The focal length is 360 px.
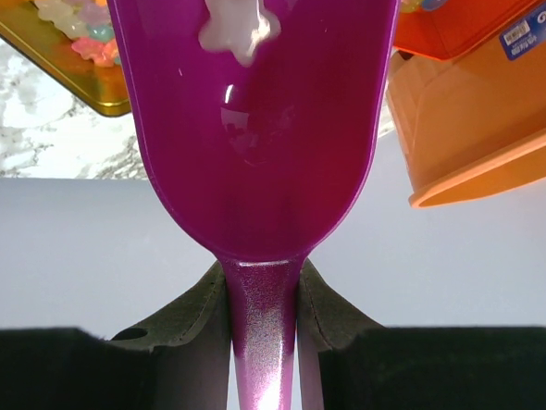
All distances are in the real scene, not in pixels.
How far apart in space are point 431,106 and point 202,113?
1.101ft

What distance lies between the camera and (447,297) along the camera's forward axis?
0.59 meters

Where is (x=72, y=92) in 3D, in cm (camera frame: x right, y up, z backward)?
(-13.9, 7.8, -25.3)

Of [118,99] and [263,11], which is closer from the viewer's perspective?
[263,11]

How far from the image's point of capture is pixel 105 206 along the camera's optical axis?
1.818 ft

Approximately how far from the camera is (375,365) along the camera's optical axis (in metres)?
0.03

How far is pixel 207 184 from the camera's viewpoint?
9.7 cm

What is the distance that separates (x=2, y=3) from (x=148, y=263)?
16.32 inches

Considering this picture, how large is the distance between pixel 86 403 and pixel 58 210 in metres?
0.55

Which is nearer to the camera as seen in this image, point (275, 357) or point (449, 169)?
point (275, 357)

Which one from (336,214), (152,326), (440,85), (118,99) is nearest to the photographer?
(152,326)

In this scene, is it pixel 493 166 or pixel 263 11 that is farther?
pixel 493 166

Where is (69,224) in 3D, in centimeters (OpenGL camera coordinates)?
(-28.6, -2.7, -51.3)

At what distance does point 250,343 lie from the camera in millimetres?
116

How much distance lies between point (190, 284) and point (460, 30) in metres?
0.51

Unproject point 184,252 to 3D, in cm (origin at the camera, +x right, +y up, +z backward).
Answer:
(-14.9, -8.0, -61.6)

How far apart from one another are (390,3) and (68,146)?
42.7cm

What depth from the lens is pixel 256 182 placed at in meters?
0.10

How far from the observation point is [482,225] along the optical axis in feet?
1.84

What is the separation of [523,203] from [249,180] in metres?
0.57

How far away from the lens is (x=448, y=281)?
0.60 m

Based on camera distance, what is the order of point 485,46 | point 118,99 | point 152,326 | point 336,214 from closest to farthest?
point 152,326 → point 336,214 → point 118,99 → point 485,46

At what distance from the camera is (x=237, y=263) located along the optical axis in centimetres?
10.4
